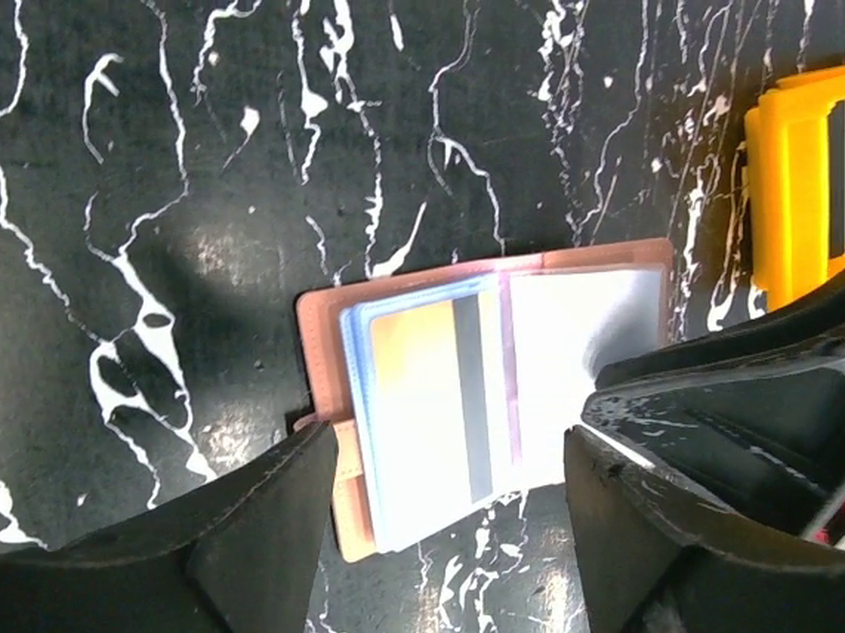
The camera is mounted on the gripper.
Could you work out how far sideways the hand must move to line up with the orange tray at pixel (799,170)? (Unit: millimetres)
Right 168 mm
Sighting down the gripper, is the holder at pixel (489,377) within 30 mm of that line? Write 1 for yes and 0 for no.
0
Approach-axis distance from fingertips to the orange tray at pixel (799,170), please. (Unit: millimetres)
About 168 mm
